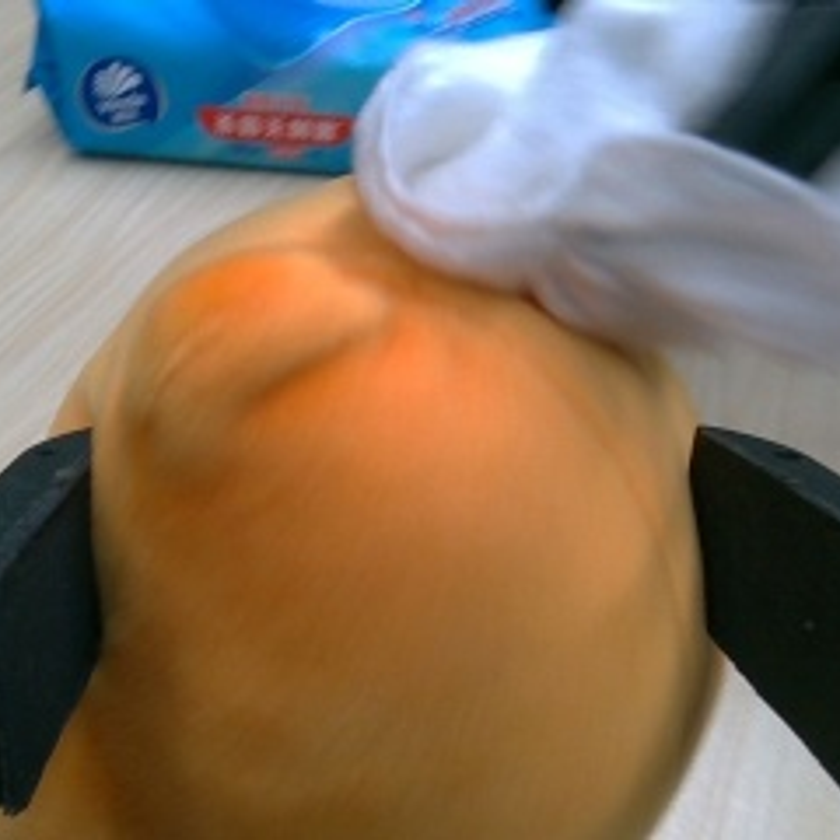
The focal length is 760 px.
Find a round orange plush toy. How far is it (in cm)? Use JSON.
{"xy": [411, 663], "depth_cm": 7.5}
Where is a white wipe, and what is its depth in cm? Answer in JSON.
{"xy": [540, 180], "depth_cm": 8.1}
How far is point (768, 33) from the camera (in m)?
0.086
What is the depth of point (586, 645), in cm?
7.9
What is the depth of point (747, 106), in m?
0.088
